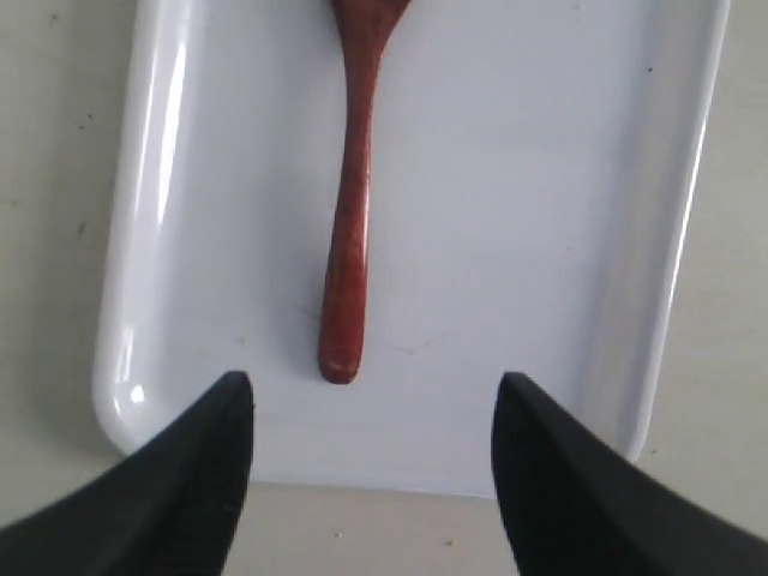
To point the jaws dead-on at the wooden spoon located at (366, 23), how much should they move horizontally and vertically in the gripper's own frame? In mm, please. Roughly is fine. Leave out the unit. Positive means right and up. -3, +78
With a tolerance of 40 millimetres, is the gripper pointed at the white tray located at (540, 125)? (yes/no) no
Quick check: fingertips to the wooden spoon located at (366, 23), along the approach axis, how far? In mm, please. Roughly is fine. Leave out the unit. 118
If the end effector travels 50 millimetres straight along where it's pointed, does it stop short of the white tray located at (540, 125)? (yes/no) yes
